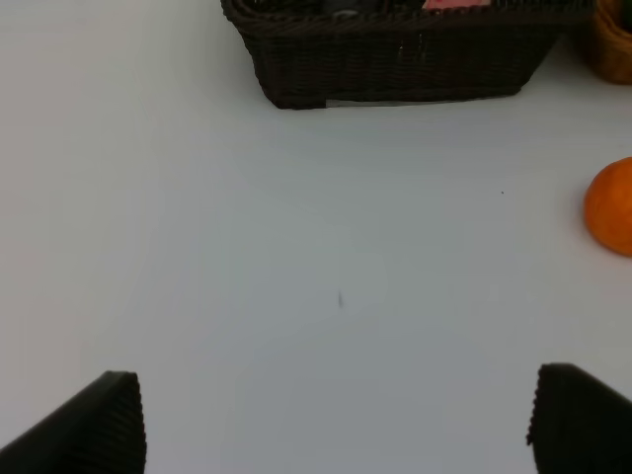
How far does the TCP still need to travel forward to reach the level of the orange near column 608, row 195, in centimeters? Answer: 32.1
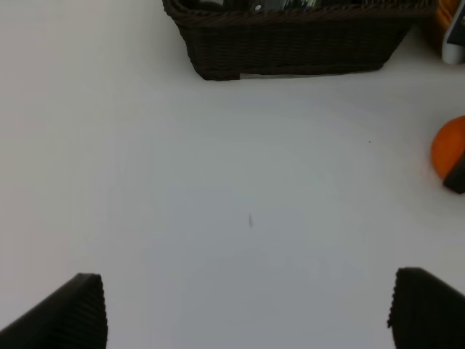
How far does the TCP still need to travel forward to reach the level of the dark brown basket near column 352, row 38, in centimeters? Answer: 42.0
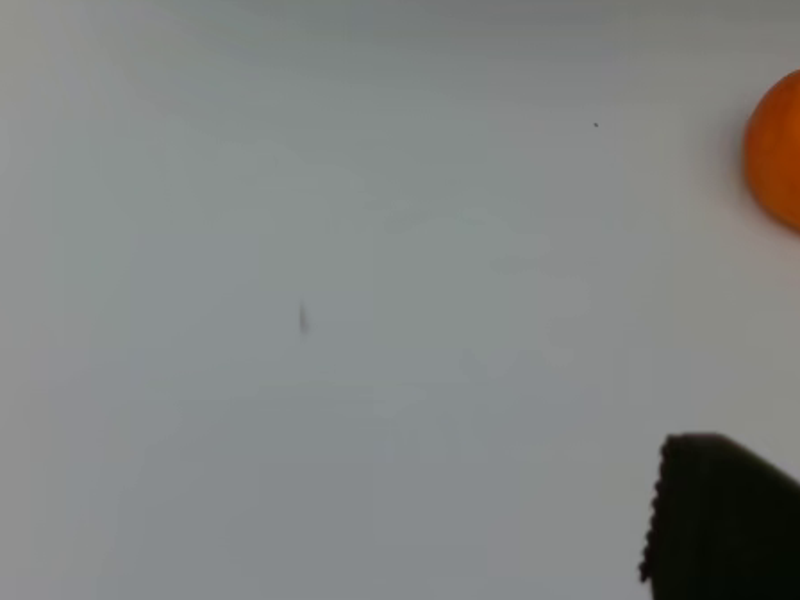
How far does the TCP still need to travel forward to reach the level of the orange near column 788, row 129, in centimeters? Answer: 32.1
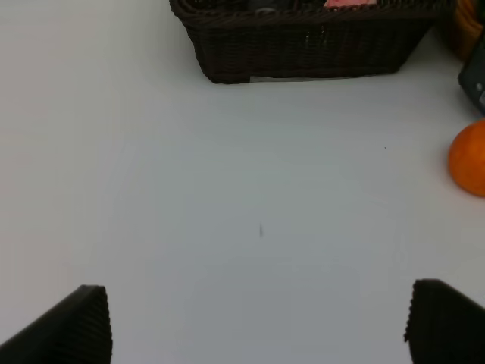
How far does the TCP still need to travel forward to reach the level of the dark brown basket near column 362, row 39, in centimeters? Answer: 41.9
